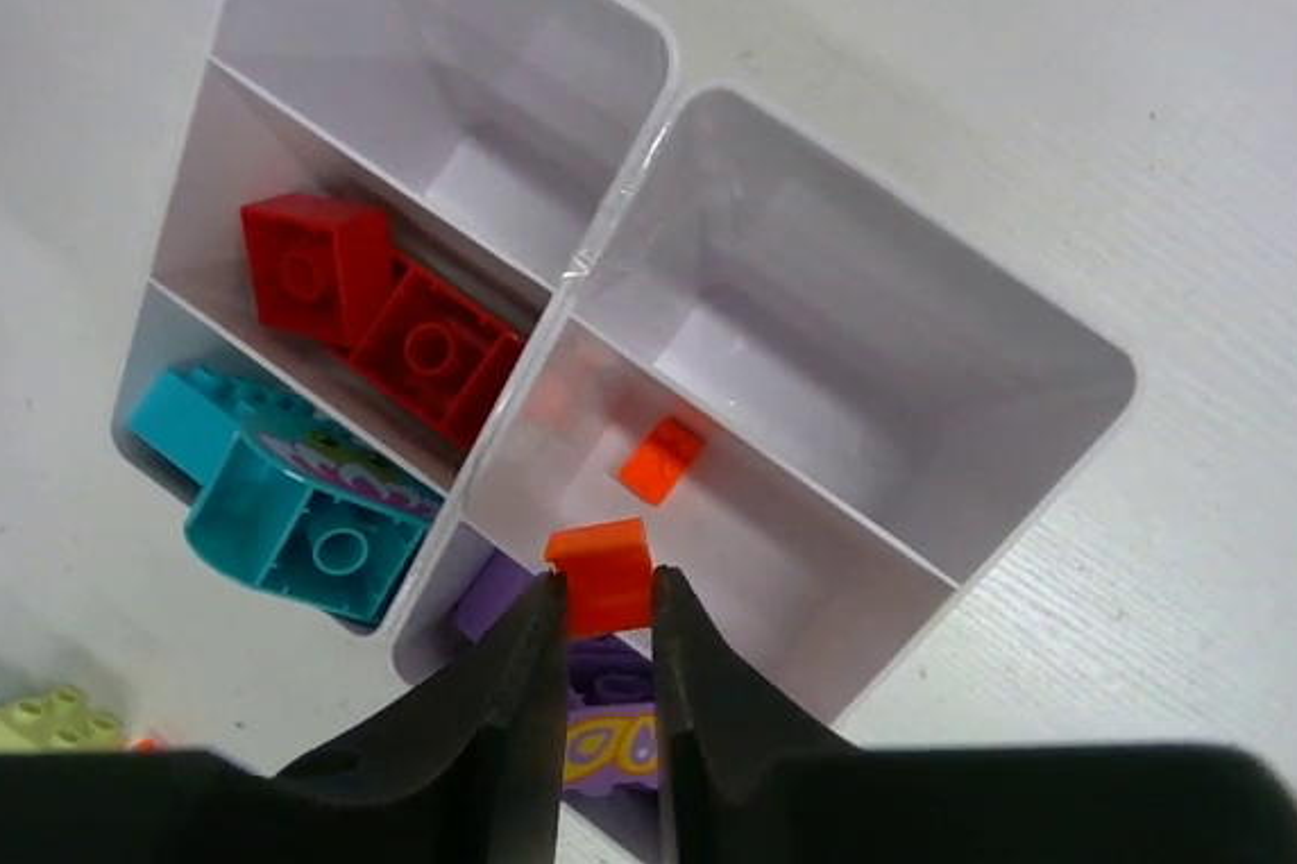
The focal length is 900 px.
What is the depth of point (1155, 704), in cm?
27.1
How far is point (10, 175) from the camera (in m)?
0.314
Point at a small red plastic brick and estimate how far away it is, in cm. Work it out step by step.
Pixel: (318, 252)
Edge pixels: (313, 196), (325, 343)
Apparent size = sqrt((325 - 313)^2 + (343 - 196)^2) = 147 px
Real size: about 3.7 cm
Distance = focal length * real size / apparent size = 900 * 3.7 / 147 = 22.7 cm
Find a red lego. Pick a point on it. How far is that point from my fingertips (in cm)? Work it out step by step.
Where the fingertips would meet: at (612, 590), depth: about 14.9 cm
Red lego: at (436, 352), depth: about 23.2 cm
Ahead = object depth - fingertip depth = 23.2 - 14.9 = 8.3 cm
Right of the fingertips: about -4.9 cm
Down from the fingertips: about -5.1 cm
Distance = sqrt(ahead^2 + right^2 + down^2) = sqrt(8.3^2 + (-4.9)^2 + (-5.1)^2) = 10.9 cm
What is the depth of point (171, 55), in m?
0.309
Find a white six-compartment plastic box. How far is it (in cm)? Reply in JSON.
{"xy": [490, 155], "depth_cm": 29.3}
